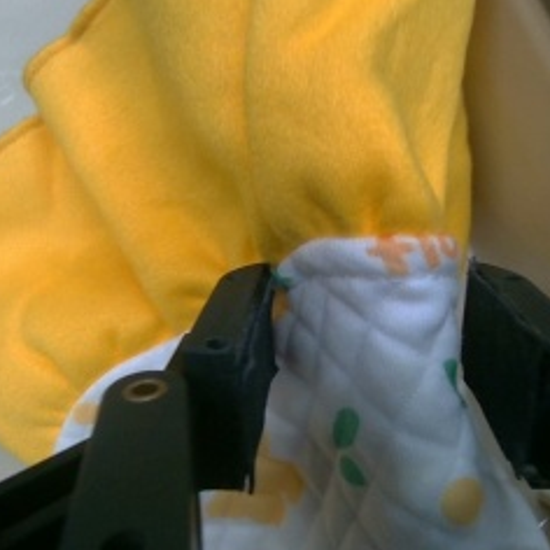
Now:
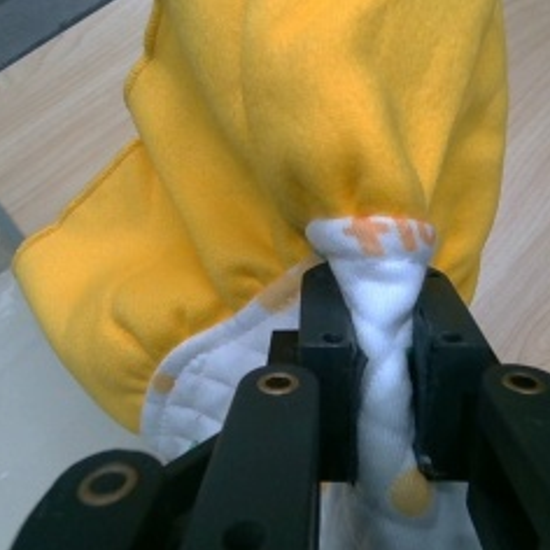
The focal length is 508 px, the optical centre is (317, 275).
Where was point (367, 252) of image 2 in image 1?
moved
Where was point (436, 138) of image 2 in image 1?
moved
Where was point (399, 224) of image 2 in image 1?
moved
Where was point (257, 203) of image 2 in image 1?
moved
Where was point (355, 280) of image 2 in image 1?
moved
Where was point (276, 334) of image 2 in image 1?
moved
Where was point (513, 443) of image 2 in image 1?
on the gripper
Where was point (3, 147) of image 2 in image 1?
out of view
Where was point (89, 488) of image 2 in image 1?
on the gripper
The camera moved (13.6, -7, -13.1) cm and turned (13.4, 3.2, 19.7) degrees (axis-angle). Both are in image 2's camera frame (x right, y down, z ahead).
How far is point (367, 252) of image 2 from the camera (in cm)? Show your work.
Match in image 1: it moved, so can't triangulate
Estimated depth ≈ 8.6 cm
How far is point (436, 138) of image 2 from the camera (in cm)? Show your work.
Match in image 1: it moved, so can't triangulate
Estimated depth ≈ 8.9 cm
